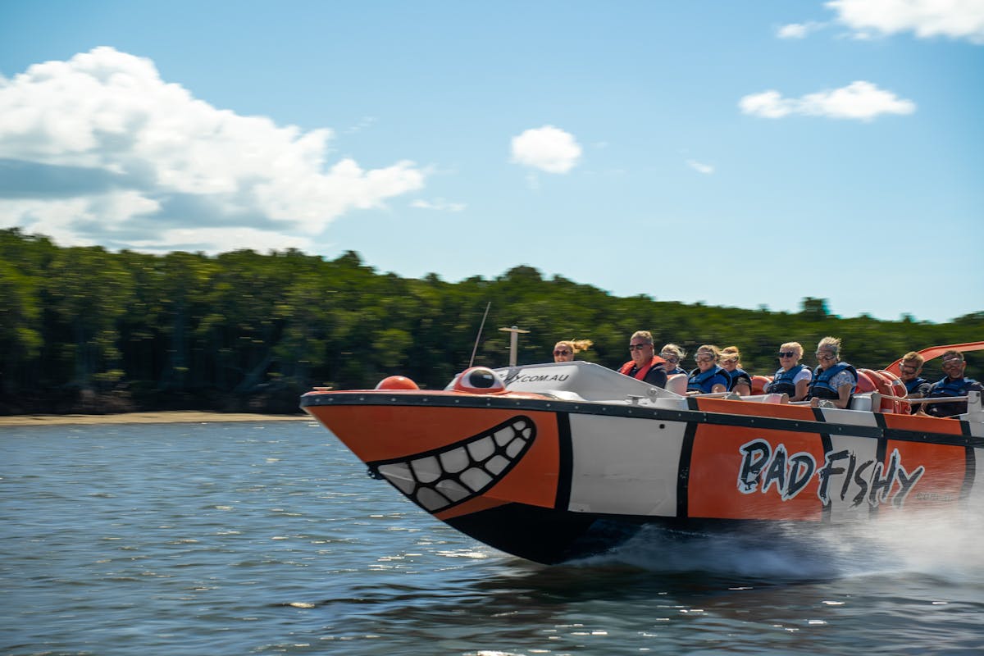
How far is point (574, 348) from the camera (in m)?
10.086
